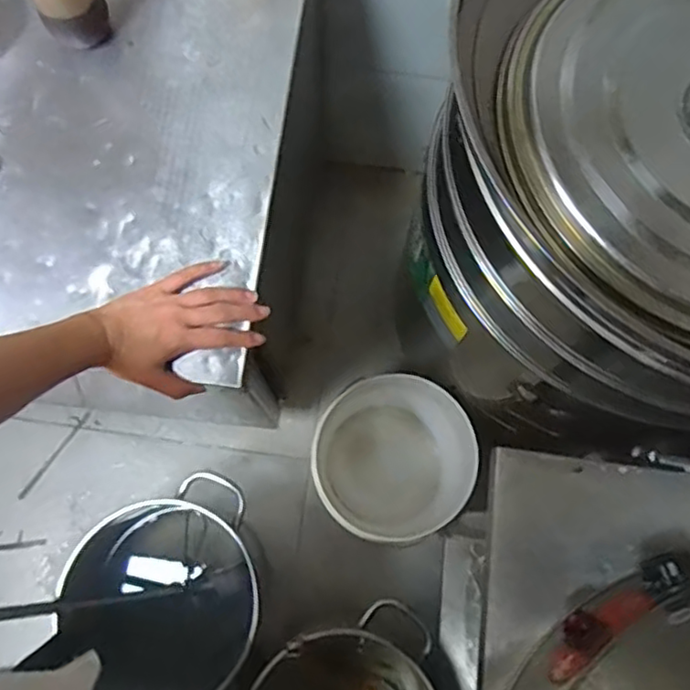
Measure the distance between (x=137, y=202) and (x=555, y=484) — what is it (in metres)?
0.499

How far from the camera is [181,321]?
59.7cm

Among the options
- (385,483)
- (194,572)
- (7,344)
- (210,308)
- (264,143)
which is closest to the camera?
(7,344)

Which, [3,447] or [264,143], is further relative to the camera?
[3,447]

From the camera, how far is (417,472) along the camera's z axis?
1.336m

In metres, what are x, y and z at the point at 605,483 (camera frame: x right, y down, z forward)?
(0.233, 0.121, 0.593)

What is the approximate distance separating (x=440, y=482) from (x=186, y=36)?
36.64 inches

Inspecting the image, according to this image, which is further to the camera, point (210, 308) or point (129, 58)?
point (129, 58)

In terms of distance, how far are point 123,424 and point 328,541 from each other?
0.497 m

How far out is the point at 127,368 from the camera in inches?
23.42

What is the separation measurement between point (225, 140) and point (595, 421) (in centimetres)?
62.9

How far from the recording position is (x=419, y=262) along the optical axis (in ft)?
3.157

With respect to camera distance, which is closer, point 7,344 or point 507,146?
point 7,344

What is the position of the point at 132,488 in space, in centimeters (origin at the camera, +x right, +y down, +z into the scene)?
(-45.3, 30.2, 141.2)

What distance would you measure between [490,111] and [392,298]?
78.7cm

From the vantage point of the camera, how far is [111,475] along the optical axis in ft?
4.626

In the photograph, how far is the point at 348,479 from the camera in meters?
1.412

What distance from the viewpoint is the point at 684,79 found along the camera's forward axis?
0.621 meters

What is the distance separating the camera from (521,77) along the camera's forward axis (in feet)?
2.047

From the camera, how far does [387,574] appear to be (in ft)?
4.337

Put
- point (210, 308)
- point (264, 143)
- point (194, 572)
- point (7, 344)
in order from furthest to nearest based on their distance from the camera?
point (194, 572) → point (264, 143) → point (210, 308) → point (7, 344)

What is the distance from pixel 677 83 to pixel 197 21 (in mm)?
534

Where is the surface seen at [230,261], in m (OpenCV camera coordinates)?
(-0.116, -0.085, 0.647)
